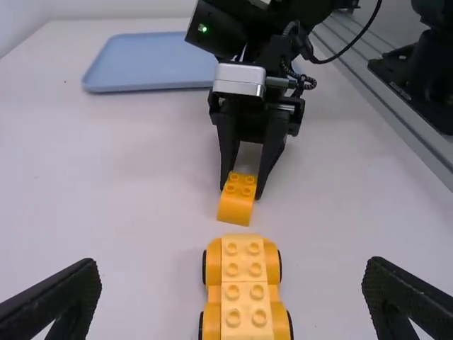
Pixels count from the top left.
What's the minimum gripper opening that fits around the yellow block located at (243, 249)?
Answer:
3.1 cm
